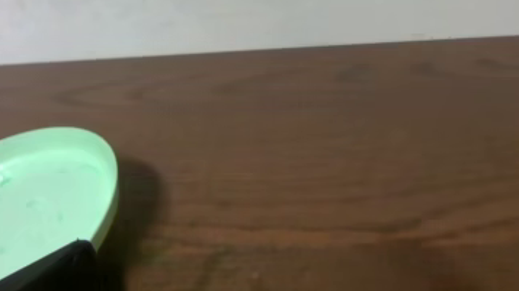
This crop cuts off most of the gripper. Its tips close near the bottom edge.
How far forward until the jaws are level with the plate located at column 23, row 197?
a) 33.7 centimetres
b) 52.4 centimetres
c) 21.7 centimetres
c
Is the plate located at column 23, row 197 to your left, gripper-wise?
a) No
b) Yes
b
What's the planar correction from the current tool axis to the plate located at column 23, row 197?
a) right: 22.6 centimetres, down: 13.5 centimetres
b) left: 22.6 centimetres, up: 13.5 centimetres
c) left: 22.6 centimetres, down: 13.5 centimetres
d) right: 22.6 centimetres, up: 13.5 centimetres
c
